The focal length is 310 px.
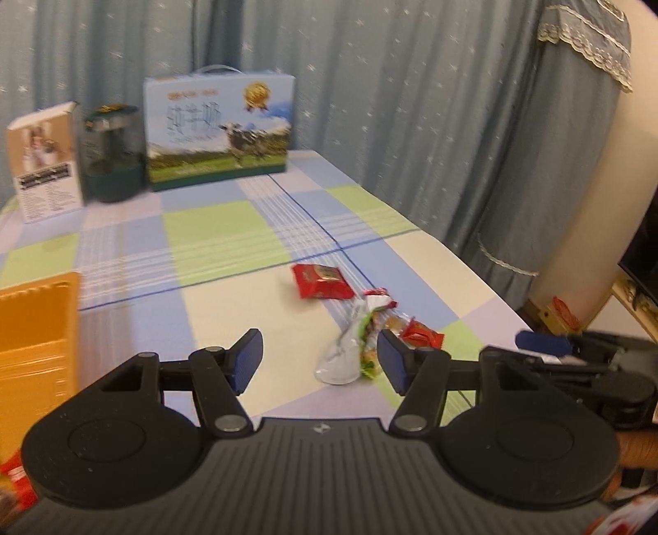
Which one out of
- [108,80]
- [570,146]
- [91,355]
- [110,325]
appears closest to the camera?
[91,355]

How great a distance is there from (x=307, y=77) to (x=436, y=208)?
77.0cm

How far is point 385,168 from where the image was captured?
3.636 ft

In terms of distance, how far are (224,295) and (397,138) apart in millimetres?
935

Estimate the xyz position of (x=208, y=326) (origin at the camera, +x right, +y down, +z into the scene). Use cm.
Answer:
(-11.7, 6.8, 29.8)

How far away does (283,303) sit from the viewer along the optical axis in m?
0.339

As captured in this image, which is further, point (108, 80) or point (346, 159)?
point (346, 159)

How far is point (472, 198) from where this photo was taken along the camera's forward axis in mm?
1303

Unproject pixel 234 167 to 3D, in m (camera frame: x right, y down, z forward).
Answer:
(-0.167, -0.179, 0.555)

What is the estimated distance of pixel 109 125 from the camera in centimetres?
38.2

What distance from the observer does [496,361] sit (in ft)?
0.274

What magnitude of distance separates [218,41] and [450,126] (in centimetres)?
85.4

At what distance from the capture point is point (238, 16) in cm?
50.9

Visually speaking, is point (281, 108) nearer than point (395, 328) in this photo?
No

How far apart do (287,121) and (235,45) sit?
0.259 m

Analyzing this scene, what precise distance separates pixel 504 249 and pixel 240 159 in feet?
3.787

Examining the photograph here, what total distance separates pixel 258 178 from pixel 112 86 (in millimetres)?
466

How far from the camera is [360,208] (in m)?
0.536

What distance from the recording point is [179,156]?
19.09 inches

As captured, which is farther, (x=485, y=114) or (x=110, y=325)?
(x=485, y=114)

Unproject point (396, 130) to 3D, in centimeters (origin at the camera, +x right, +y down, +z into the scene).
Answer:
(26.6, -46.4, 100.8)

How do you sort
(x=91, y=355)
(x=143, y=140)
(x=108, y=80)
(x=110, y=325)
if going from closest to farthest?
(x=91, y=355)
(x=110, y=325)
(x=143, y=140)
(x=108, y=80)

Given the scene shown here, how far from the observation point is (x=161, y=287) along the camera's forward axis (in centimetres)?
32.7
